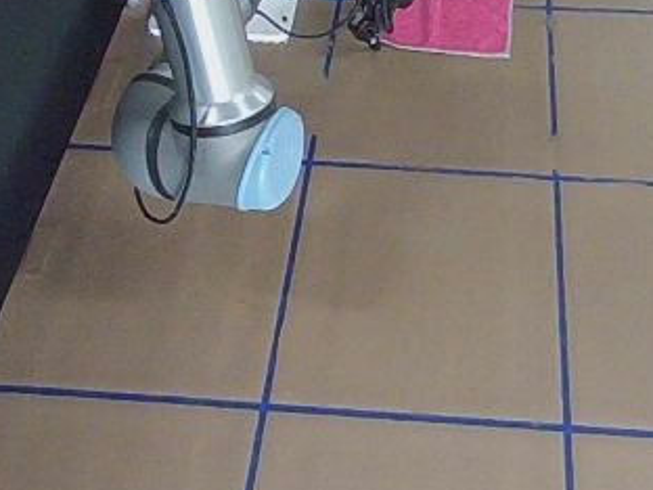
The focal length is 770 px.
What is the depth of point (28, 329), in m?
1.086
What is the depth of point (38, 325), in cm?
109.0
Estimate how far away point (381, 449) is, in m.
0.994
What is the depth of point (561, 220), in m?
1.193
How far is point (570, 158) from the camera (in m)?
1.261
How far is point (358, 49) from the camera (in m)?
1.399
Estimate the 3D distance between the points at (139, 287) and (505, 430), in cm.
56.0
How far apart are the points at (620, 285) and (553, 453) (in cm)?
27.2
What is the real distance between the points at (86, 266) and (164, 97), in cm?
37.5
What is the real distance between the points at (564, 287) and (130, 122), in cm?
63.4
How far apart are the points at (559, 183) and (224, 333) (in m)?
0.562
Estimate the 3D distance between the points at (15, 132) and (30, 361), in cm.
41.8
